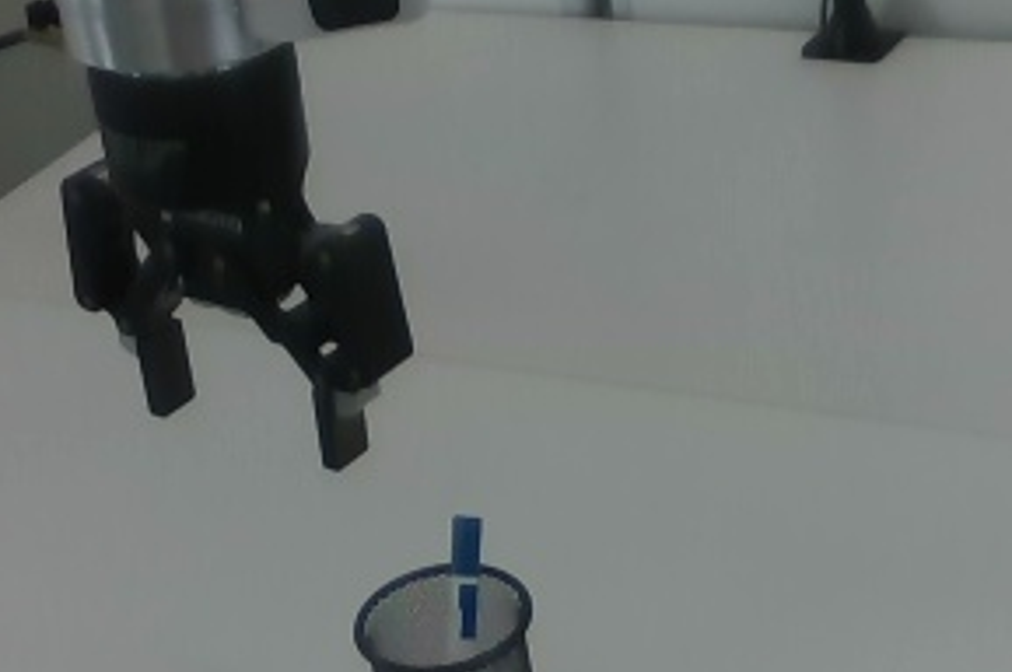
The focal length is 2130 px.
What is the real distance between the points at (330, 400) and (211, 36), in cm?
15.1
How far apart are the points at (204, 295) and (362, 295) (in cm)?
7.6
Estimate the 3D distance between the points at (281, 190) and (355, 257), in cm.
3.7
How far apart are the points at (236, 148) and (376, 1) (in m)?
0.072
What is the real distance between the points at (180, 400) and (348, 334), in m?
0.128
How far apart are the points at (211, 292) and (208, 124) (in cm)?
8.4
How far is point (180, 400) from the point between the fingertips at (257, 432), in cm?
4.3
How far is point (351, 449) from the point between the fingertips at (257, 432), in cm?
5.6
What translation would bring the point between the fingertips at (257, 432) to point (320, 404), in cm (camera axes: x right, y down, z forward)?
3.0, -0.9, -4.7
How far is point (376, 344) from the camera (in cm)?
79.4
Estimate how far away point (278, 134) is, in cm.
76.5
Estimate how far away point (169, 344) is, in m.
0.864
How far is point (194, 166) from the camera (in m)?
0.754
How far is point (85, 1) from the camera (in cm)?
72.2
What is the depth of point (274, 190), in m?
0.772
